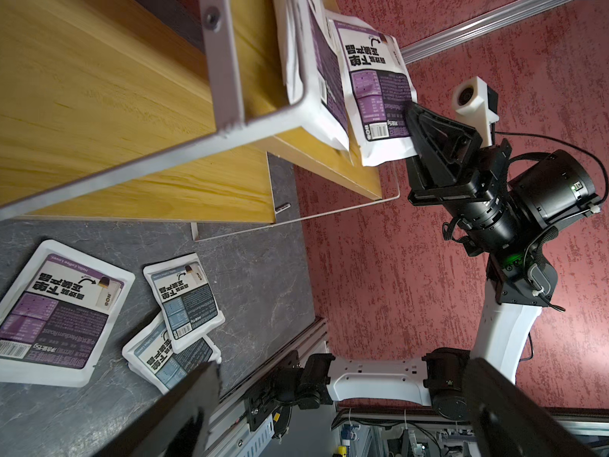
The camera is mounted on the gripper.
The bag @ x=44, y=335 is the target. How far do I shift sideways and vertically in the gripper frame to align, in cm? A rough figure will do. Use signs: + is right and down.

(-30, 12)

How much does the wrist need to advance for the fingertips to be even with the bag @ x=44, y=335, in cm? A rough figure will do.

12

